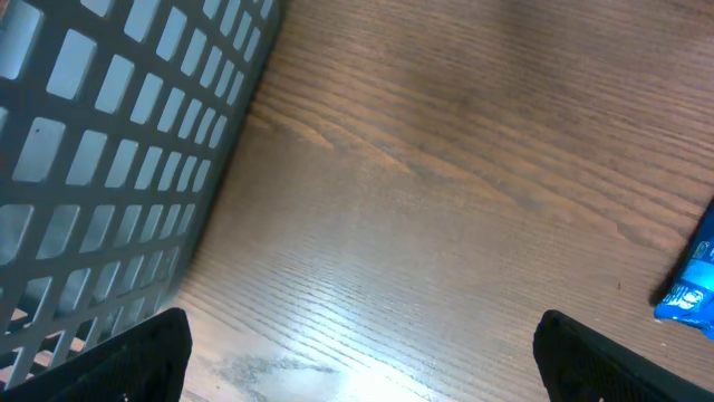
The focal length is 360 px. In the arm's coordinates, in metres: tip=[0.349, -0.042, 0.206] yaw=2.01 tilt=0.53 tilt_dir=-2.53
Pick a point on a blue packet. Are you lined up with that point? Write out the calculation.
Blue packet: pixel (685, 306)
Spot straight below the gripper: (383, 257)
Offset right in the image ≈ 0.224 m
Offset up in the image ≈ -0.030 m
Image right, in the arm's axes = (cos(yaw), sin(yaw)) = (cos(2.01), sin(2.01)) = (-0.425, 0.905)
Image up, in the arm's axes = (-sin(yaw), cos(yaw)) = (-0.905, -0.425)
Move = offset right × image right + offset up × image up = 0.224 × (-0.425, 0.905) + (-0.030) × (-0.905, -0.425) = (-0.068, 0.215) m
Goal = tip + move = (0.349, -0.042) + (-0.068, 0.215) = (0.281, 0.173) m
Length of the move = √((-0.068)² + 0.215²) = 0.225 m
Lined up (within 0.02 m)? 0.225 ≥ 0.02, so no
